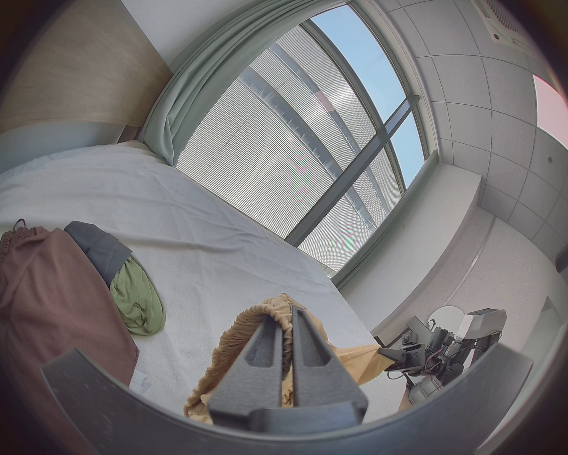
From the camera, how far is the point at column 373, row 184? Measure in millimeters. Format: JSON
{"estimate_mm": 1601}
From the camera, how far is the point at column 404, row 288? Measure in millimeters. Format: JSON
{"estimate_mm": 1456}
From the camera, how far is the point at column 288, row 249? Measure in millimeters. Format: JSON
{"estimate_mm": 1288}
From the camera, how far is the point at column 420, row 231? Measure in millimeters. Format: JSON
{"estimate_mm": 1590}
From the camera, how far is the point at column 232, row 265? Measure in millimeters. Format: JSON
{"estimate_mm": 545}
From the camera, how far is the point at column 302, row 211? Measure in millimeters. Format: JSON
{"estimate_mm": 1562}
